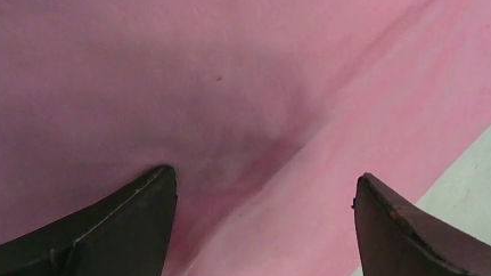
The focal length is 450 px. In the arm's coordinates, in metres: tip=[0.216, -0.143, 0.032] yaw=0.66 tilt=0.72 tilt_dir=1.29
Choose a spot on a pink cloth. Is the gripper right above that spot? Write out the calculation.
Pink cloth: at (278, 25)
Spot straight below the gripper: (233, 154)
Offset right in the image ≈ 0.019 m
Offset up in the image ≈ 0.044 m
Image right, in the arm's axes = (cos(yaw), sin(yaw)) = (cos(0.66), sin(0.66)) = (0.790, 0.613)
Image up, in the arm's axes = (-sin(yaw), cos(yaw)) = (-0.613, 0.790)
Move = offset right · image right + offset up · image up = 0.019 · (0.790, 0.613) + 0.044 · (-0.613, 0.790) = (-0.012, 0.046) m
New position = tip + move = (0.216, -0.143) + (-0.012, 0.046) = (0.204, -0.097) m
Distance to move = √((-0.012)² + 0.046²) = 0.048 m
Lined up (within 0.02 m)? 0.048 ≥ 0.02, so no
